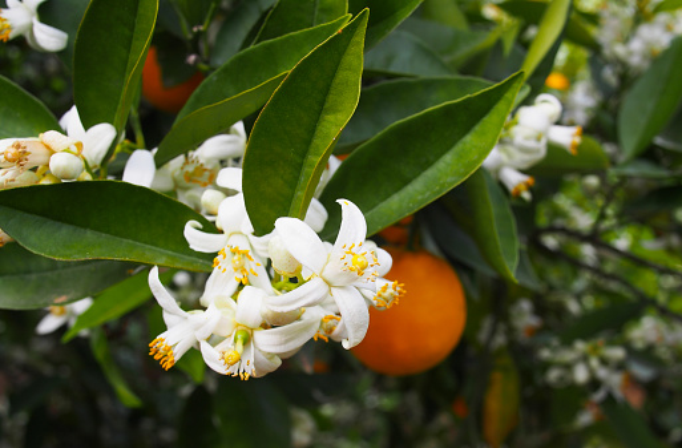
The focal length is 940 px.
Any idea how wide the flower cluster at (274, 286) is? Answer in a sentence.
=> The flower cluster at (274, 286) measures 0.079 meters across.
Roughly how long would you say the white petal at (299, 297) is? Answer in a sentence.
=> Along its longest axis, the white petal at (299, 297) measures 0.019 meters.
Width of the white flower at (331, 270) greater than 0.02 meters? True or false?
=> true
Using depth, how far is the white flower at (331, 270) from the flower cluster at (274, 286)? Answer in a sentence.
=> Measured in 3D, the distance from the white flower at (331, 270) to the flower cluster at (274, 286) is 0.030 meters.
